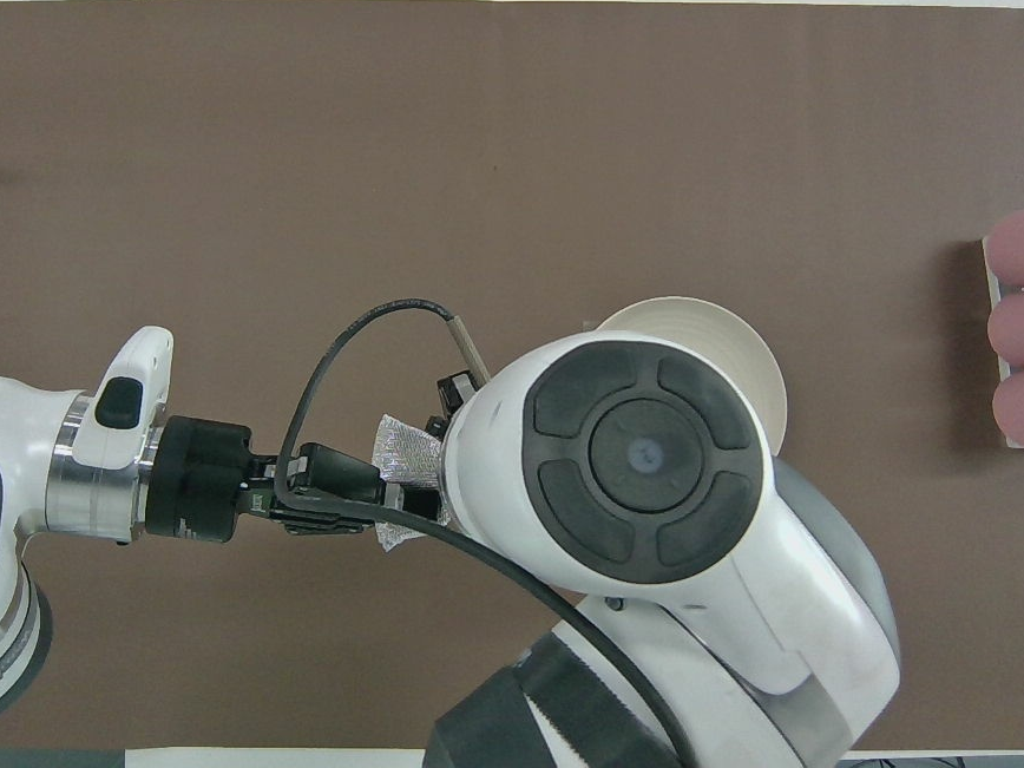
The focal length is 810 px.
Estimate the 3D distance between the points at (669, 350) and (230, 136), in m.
0.760
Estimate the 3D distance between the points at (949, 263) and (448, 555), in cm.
62.0
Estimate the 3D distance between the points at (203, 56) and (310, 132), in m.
0.149
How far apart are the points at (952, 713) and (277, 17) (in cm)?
101.6
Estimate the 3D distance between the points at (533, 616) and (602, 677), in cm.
59.0
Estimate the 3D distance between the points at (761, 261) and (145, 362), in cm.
65.1
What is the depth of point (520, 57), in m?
0.892
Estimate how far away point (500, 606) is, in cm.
82.8
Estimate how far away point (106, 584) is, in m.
0.818
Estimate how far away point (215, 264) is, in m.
0.875
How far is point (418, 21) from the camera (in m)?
0.893
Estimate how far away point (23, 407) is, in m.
0.468
